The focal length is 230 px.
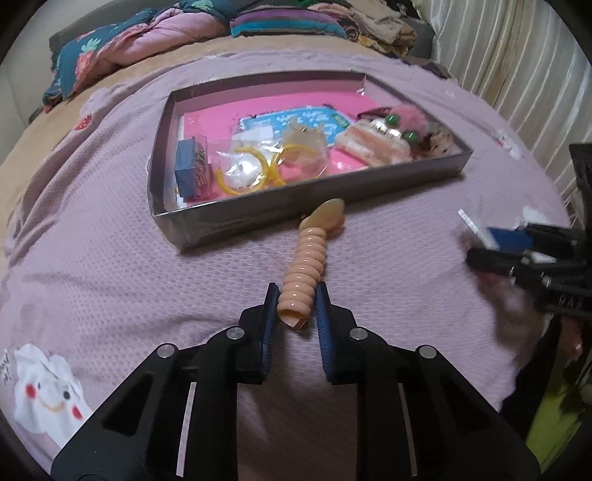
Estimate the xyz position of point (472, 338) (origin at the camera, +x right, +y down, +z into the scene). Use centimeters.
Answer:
(12.7, 7.4, 11.4)

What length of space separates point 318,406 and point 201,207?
0.124 meters

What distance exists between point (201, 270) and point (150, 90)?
1.320ft

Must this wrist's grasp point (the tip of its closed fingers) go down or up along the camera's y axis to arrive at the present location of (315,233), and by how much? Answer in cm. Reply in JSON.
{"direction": "up", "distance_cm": 3.6}

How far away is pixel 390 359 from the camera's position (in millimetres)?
63

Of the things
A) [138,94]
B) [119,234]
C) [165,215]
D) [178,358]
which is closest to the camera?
[178,358]

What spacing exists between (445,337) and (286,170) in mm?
177

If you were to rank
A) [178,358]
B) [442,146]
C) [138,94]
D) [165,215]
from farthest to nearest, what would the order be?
[138,94] > [442,146] > [165,215] > [178,358]

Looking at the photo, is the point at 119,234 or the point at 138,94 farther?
the point at 138,94

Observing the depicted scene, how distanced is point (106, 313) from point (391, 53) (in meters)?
2.056

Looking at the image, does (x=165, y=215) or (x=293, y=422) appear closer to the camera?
(x=293, y=422)

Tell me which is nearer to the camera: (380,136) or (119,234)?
(119,234)

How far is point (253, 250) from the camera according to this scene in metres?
0.143

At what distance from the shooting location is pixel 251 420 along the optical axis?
0.088 m

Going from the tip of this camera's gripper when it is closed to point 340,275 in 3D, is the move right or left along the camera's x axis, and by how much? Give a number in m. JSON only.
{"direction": "right", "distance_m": 0.028}

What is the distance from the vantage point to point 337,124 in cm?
23.5

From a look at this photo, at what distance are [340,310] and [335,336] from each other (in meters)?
0.018

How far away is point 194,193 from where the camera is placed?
16.1cm

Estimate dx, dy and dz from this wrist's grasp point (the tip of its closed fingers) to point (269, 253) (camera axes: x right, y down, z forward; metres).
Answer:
(-0.016, -0.024, 0.012)

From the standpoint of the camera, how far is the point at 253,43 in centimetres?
61.3

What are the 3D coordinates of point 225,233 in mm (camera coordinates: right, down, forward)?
(-45, -2, 142)

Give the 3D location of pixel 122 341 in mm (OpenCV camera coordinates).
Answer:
(-107, 65, 99)

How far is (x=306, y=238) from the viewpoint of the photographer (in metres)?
0.137

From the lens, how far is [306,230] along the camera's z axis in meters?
0.141

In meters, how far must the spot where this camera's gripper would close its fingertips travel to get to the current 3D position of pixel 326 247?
0.039

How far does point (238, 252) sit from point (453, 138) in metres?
0.265

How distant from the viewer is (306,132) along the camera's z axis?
0.582 feet
